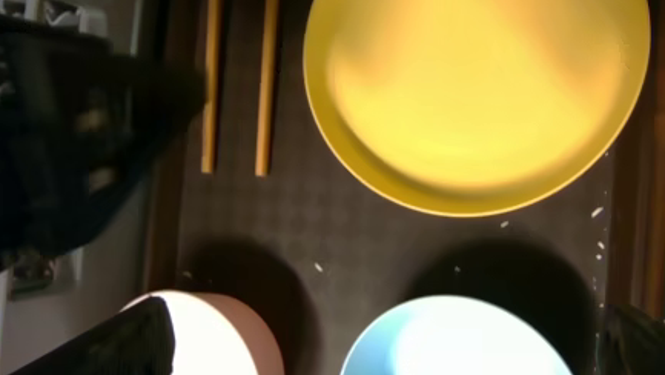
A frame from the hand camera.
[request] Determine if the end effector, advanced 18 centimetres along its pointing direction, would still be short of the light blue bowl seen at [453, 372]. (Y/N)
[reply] N
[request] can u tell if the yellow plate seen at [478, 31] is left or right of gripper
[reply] Right
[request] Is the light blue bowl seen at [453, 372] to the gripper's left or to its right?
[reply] Right
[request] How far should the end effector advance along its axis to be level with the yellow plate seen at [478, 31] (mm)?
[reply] 218 millimetres
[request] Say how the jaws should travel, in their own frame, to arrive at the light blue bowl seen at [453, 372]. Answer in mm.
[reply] 41 millimetres to the right, 151 millimetres down and 131 millimetres forward
